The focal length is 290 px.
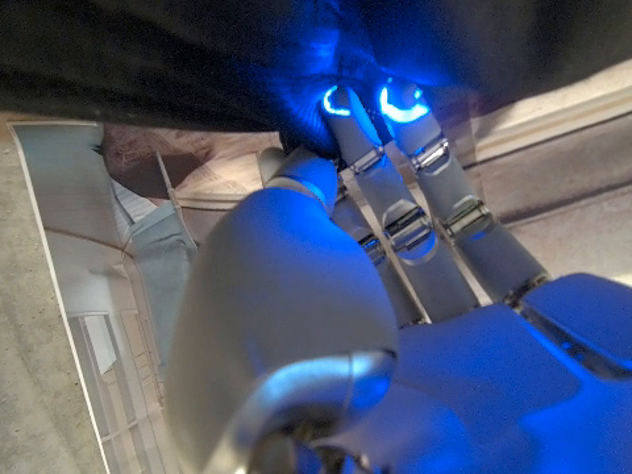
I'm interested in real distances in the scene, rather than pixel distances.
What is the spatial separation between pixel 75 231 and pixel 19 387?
0.310 m

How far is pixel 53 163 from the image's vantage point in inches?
23.39

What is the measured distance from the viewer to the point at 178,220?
1.697 ft

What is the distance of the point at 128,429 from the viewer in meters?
0.636

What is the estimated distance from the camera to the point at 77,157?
62.1cm

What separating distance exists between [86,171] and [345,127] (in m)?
0.703

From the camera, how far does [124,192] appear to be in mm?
577

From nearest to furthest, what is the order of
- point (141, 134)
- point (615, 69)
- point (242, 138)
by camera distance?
point (615, 69), point (242, 138), point (141, 134)

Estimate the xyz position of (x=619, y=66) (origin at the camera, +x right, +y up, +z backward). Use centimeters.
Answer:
(19.8, 10.2, -18.3)

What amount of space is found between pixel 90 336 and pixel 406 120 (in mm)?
723

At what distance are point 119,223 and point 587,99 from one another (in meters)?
0.755

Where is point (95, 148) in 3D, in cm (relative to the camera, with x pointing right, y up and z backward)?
(-45.7, 16.8, -64.7)

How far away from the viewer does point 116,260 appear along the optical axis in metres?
0.655

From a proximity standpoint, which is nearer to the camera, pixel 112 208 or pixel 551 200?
pixel 551 200

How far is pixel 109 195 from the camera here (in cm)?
65.2

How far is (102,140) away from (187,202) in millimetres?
339

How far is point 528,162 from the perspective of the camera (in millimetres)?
219

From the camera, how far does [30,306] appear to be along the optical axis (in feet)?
2.095

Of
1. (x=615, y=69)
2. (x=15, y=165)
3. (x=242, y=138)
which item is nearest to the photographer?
(x=615, y=69)

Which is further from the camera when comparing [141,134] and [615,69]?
[141,134]

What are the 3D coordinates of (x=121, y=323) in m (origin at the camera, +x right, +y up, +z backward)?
(-0.416, -0.173, -0.648)

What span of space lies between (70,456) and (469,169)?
0.916 metres

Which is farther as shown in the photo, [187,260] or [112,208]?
[112,208]
